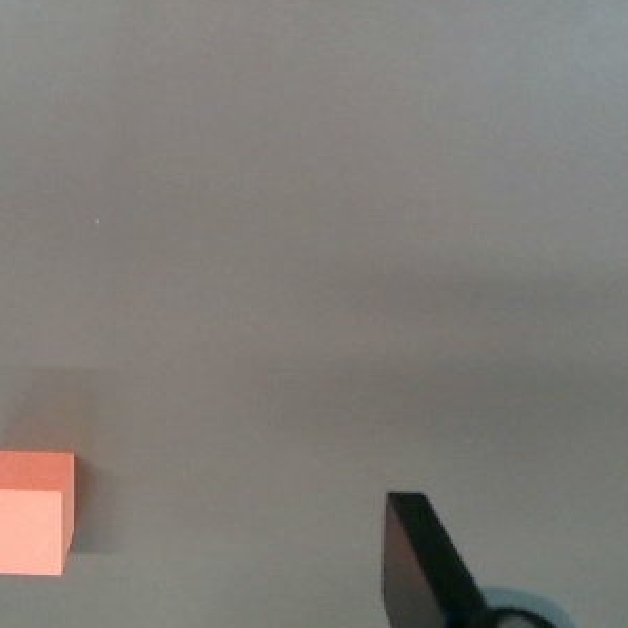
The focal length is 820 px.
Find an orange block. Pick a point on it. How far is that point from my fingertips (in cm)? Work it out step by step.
Where the fingertips would meet: at (151, 506), depth ≈ 16.4 cm
Orange block: at (24, 489), depth ≈ 55.1 cm
Forward = object depth - fingertip depth = 55.1 - 16.4 = 38.7 cm
Right of the fingertips ≈ -11.2 cm
Down from the fingertips ≈ 13.0 cm
Straight-line distance = √(forward² + right² + down²) = √(38.7² + (-11.2)² + 13.0²) = 42.3 cm
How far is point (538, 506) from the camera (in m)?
0.619
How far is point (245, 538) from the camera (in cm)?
61.7
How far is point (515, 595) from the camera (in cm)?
63.0
